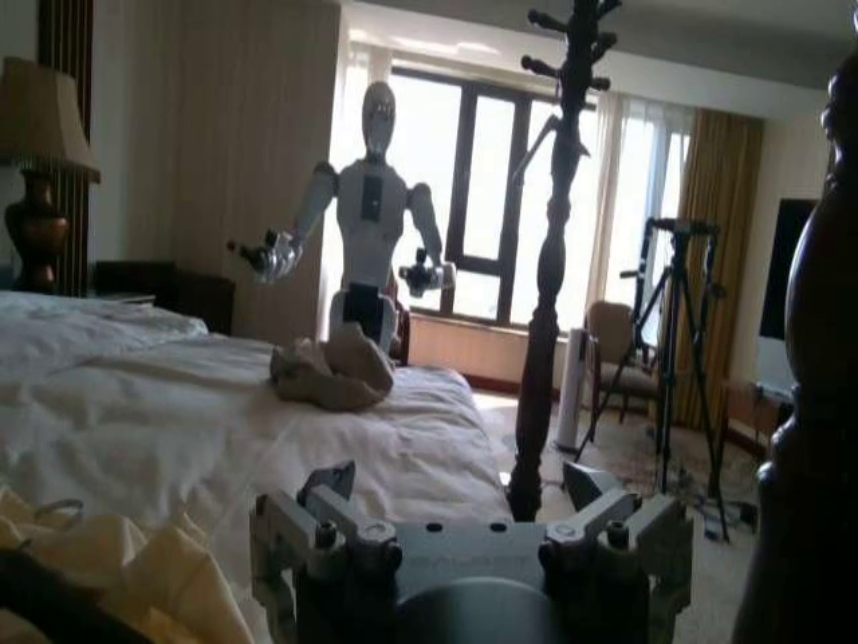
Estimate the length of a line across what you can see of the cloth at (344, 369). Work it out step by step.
Physical size ≈ 30.2 cm
Edge pixels: (276, 391), (385, 356)
Size in pixels = sqrt((385 - 276)^2 + (391 - 356)^2) = 114 px
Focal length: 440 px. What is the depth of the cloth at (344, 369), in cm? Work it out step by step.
Distance from the camera = focal length * physical size / size in pixels = 440 * 30.2 / 114 = 116.6 cm
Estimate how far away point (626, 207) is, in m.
4.420
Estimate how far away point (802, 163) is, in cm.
373.9
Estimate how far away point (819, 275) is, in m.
0.336
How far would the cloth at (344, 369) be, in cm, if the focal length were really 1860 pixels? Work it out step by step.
Distance from the camera = focal length * physical size / size in pixels = 1860 * 30.2 / 114 = 492.7 cm
